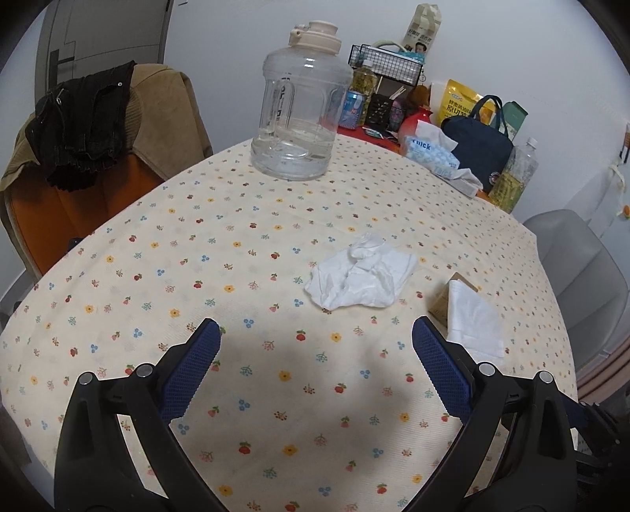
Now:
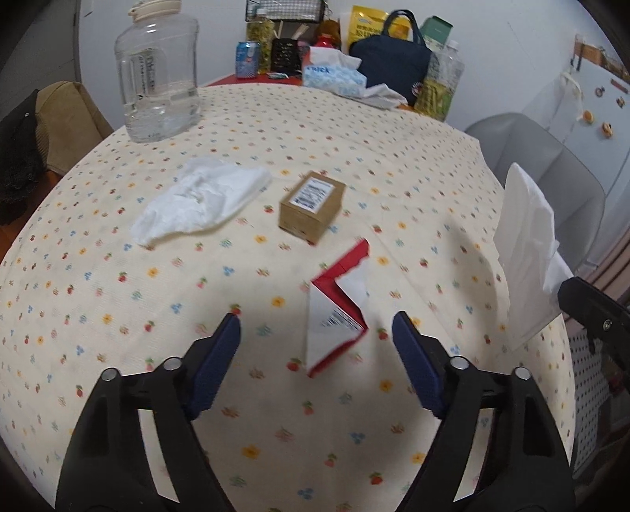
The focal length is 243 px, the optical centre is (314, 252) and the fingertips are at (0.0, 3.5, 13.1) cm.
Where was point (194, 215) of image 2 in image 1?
[381, 294]
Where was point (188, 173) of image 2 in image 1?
[362, 246]
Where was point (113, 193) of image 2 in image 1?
[249, 226]
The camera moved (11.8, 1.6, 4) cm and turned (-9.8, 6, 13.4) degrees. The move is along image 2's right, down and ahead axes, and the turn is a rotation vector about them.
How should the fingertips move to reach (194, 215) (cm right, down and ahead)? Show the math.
Same point in image 1: (381, 294)
Lens distortion: too large to triangulate
Depth ≈ 15.2 cm
Right of the camera ≈ -8.3 cm
Down from the camera ≈ -2.5 cm
Offset = (right, down, depth) − fingertips = (-8.3, -2.5, 15.2) − (0.0, 3.5, 13.1) = (-8.3, -6.0, 2.1) cm
Would the fingertips close on that exact spot? no
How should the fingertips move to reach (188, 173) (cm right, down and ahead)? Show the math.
Same point in image 1: (362, 246)
Lens distortion: too large to triangulate
Depth ≈ 17.8 cm
Right of the camera ≈ -10.7 cm
Down from the camera ≈ -6.7 cm
Offset = (right, down, depth) − fingertips = (-10.7, -6.7, 17.8) − (0.0, 3.5, 13.1) = (-10.7, -10.2, 4.7) cm
Would the fingertips close on that exact spot? no
